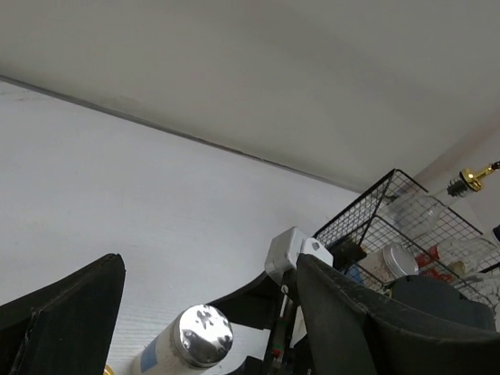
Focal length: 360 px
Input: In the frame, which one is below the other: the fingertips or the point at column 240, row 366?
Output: the point at column 240, row 366
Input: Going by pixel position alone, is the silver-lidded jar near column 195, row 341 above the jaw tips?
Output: no
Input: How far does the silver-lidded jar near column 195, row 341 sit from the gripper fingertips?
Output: roughly 19.4 cm
